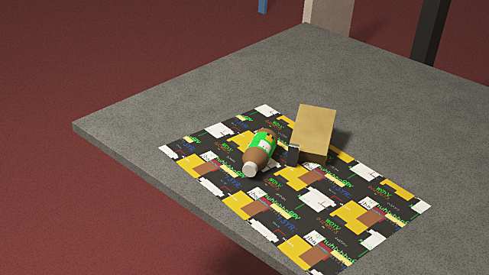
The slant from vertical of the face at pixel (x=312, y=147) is 70 degrees.
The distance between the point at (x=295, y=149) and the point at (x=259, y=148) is 78 mm.
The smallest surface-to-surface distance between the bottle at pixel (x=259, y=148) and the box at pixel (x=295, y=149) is 33 mm.
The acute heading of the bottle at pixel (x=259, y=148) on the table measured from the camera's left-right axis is 72 degrees.
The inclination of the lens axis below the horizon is 34 degrees.
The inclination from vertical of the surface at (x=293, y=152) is 0 degrees.
